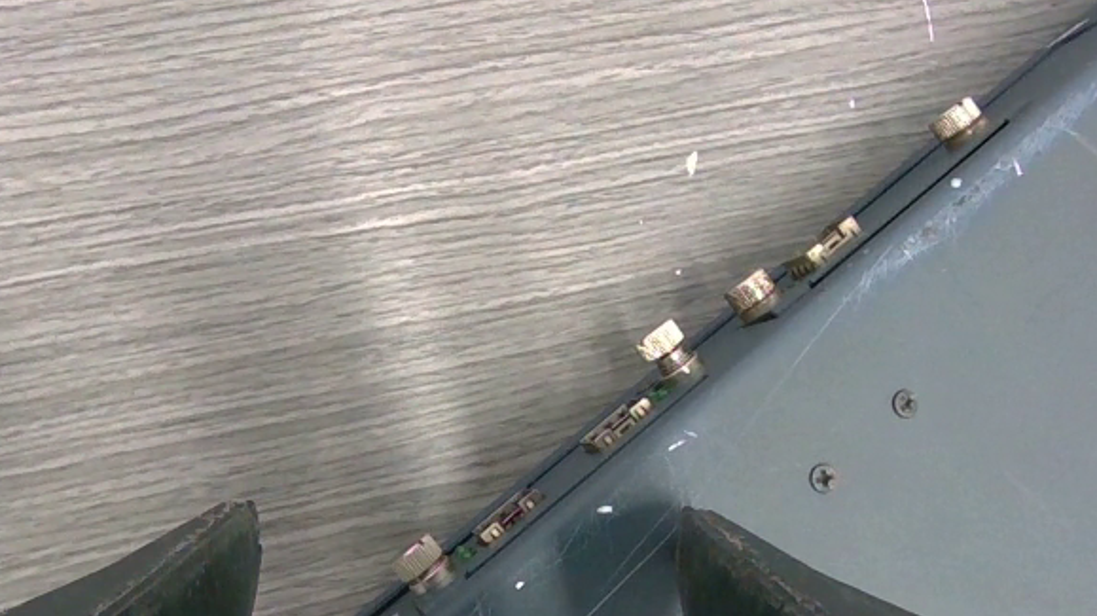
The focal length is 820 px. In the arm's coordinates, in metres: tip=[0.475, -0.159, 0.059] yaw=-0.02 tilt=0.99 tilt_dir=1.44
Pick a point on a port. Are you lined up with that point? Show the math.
Port: pixel (516, 508)
Going straight down, the gripper lands at: (439, 523)
Error right in the image: about 0.012 m
Error up in the image: about 0.002 m
Image right, in the arm's axes = (cos(yaw), sin(yaw)) = (cos(-0.02), sin(-0.02)) = (1.000, -0.020)
Image up, in the arm's axes = (-sin(yaw), cos(yaw)) = (0.020, 1.000)
Move = error right * image right + error up * image up = 0.012 * (1.000, -0.020) + 0.002 * (0.020, 1.000) = (0.012, 0.002) m
Goal = tip + move = (0.475, -0.159) + (0.012, 0.002) = (0.487, -0.157) m
Length of the move = sqrt(0.012^2 + 0.002^2) = 0.012 m
Lined up (within 0.02 m)? 0.012 < 0.02, so yes
